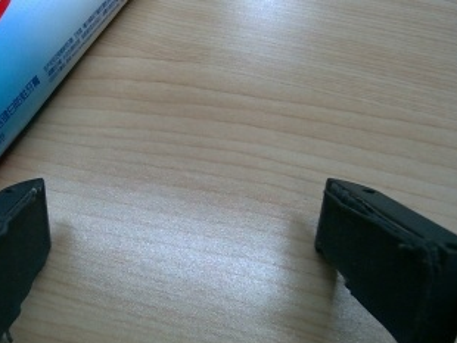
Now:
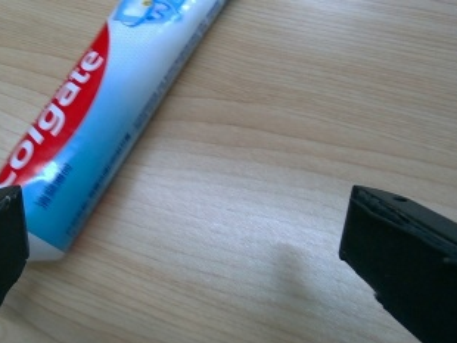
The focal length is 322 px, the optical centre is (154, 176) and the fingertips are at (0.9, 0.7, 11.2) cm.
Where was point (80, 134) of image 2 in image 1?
out of view
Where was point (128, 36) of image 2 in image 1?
out of view
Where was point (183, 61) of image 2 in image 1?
[106, 16]
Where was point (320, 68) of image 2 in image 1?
[250, 31]
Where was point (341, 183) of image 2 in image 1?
[279, 135]
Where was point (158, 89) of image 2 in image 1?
[76, 35]
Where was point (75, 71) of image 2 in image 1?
out of view
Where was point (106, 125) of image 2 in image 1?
[6, 60]
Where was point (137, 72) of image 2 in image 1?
[48, 9]
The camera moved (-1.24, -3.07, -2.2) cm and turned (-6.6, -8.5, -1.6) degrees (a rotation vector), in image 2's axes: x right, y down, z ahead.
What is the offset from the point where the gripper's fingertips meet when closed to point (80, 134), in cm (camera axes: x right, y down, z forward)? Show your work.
Same point in image 1: out of view, so can't triangulate
Estimated depth: about 12.0 cm
Right of the camera = (x - centre x) * depth / focal length = (80 - 154) * 12.0 / 322 = -2.8 cm
Down from the camera = (y - centre y) * depth / focal length = (134 - 176) * 12.0 / 322 = -1.6 cm
From the fingertips = (right, down, depth) - fingertips = (-2.8, -1.6, 12.0) - (0.9, 0.7, 11.2) = (-3.7, -2.3, 0.8) cm
Would closing now pinch that exact spot? no
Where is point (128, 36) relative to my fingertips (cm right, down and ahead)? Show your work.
Same point in image 1: out of view, so can't triangulate
Estimated depth: about 14.0 cm
Right of the camera = (x - centre x) * depth / focal length = (128 - 154) * 14.0 / 322 = -1.1 cm
Down from the camera = (y - centre y) * depth / focal length = (36 - 176) * 14.0 / 322 = -6.1 cm
From the fingertips = (right, down, depth) - fingertips = (-1.1, -6.1, 14.0) - (0.9, 0.7, 11.2) = (-2.0, -6.8, 2.8) cm
Would closing now pinch that exact spot? no
